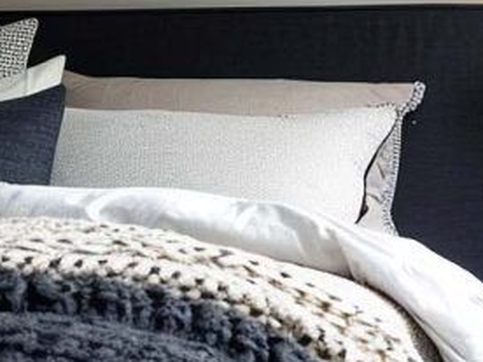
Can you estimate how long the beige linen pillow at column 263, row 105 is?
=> 64.7 centimetres
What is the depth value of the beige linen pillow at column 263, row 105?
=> 362.4 centimetres
